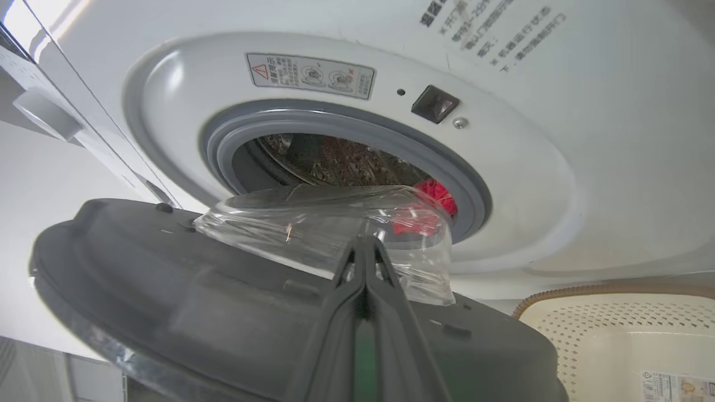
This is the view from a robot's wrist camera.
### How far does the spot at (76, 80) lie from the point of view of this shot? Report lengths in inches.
7.6

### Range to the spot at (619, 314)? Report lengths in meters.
0.331

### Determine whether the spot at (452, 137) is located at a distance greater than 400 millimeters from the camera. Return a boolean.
False

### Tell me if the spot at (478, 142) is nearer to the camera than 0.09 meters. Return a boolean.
False

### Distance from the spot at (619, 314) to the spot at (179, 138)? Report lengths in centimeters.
55.0

